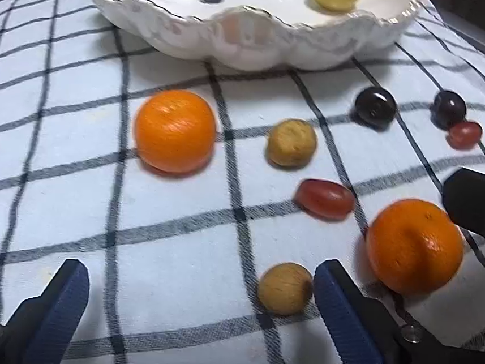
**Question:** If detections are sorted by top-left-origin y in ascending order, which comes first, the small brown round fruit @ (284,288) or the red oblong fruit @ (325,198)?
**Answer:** the red oblong fruit

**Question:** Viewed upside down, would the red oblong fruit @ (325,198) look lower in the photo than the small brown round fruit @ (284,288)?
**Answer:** yes

